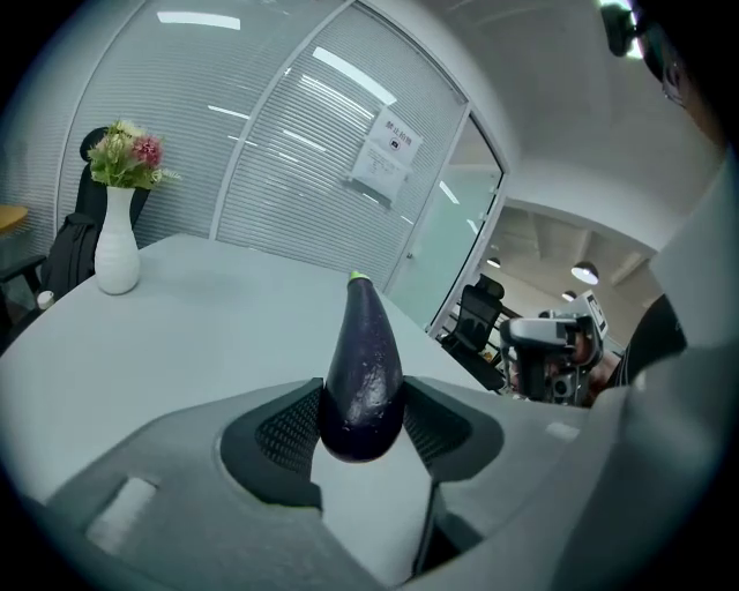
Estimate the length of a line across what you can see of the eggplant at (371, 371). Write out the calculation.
Actual span ≈ 4.7 cm
Edge pixels: (332, 362), (403, 379)
Apparent span = √((403 - 332)² + (379 - 362)²) = 73 px
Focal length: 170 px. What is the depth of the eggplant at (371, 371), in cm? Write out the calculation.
Depth = focal length · actual span / apparent span = 170 · 4.7 / 73 = 10.9 cm
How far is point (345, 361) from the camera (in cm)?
10.7
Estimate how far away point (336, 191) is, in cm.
84.1
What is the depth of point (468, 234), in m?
1.674
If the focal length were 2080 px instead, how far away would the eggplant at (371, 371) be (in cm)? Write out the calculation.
Depth = focal length · actual span / apparent span = 2080 · 4.7 / 73 = 133.9 cm
